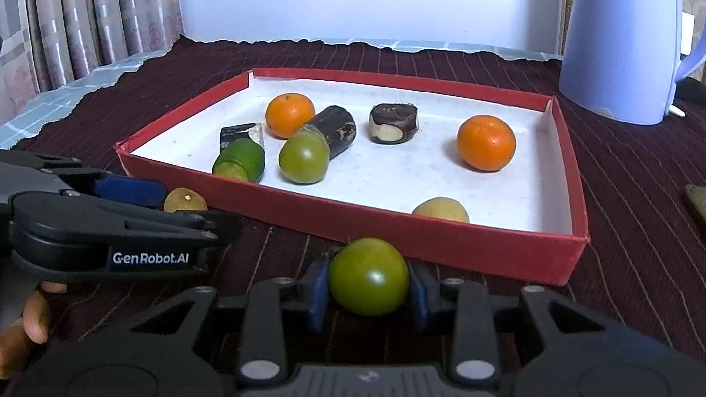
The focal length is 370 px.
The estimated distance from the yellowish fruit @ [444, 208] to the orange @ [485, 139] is 3.2 inches.
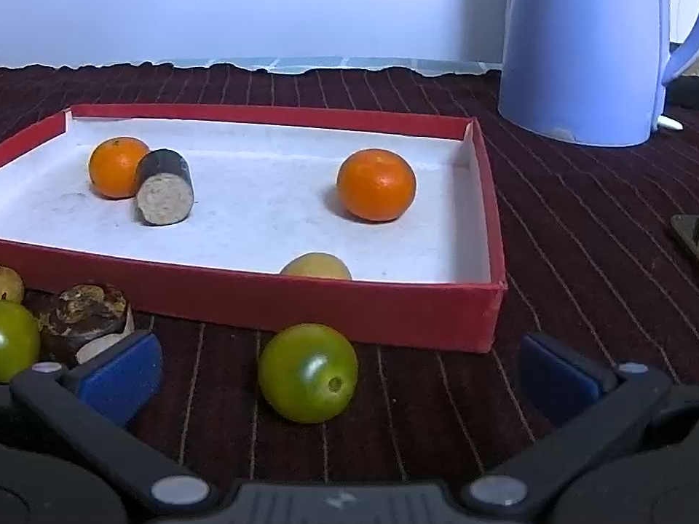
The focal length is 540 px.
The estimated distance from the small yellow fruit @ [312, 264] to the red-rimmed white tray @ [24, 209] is 8.7 inches.
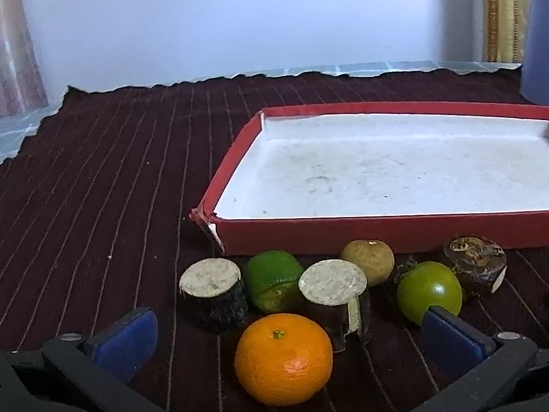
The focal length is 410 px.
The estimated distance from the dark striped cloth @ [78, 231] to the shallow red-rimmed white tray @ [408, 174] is 11.0 inches.
